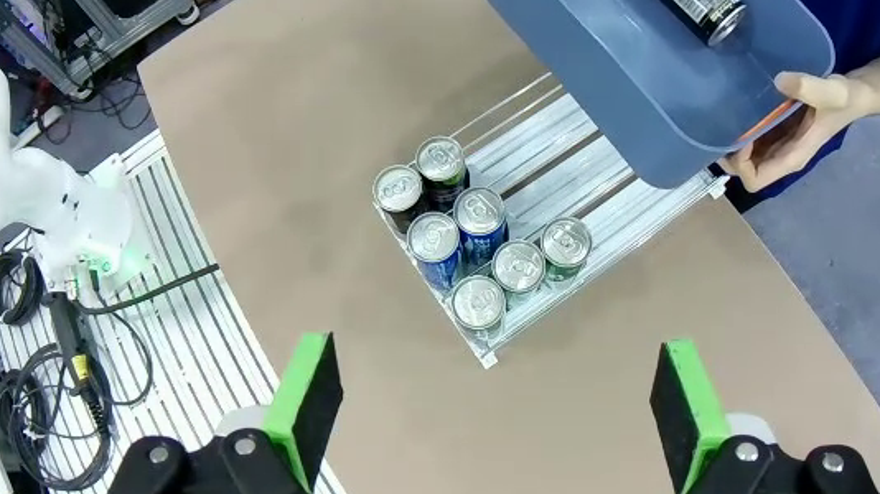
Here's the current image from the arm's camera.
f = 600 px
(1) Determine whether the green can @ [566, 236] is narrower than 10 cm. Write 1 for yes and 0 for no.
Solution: 1
